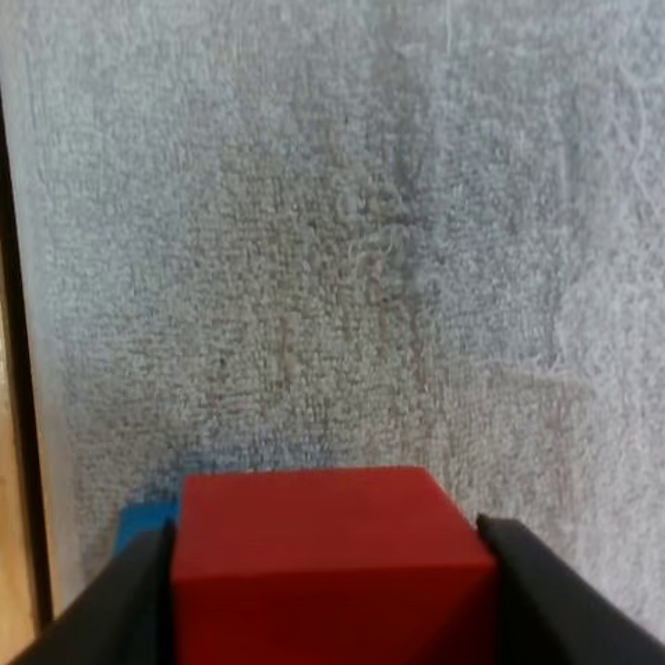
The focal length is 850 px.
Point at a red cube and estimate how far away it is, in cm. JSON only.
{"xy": [321, 566], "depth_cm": 9.1}
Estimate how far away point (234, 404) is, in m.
0.232
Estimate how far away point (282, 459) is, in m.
0.236
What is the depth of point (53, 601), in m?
0.234
